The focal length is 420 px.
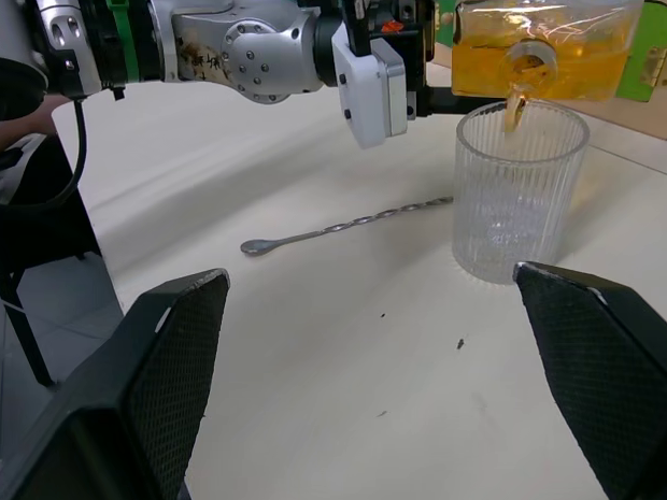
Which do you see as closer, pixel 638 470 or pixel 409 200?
pixel 638 470

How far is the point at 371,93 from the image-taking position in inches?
8.34

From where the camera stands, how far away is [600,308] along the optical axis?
0.072 metres

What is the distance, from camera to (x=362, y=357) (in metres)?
0.252

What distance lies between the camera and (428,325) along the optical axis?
0.263 meters

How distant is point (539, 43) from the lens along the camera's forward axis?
22.0 centimetres

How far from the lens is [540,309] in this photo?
0.305ft

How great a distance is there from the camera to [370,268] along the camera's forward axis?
0.304 metres

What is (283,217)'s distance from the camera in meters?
0.359

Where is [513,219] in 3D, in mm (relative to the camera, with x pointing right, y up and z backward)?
(104, 17, -243)

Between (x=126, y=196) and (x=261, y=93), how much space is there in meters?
0.209

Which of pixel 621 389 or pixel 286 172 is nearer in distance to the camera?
pixel 621 389

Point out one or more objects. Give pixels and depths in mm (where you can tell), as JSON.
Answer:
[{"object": "square bottle", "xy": [547, 44], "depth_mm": 220}, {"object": "ribbed glass", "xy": [518, 195]}]

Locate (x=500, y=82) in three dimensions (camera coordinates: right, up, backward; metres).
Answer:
(0.096, 0.096, -0.241)

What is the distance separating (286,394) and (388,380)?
0.193 ft

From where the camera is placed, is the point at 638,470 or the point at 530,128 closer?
the point at 638,470

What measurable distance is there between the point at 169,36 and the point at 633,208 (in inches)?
13.36

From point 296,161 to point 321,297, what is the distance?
17.8 cm
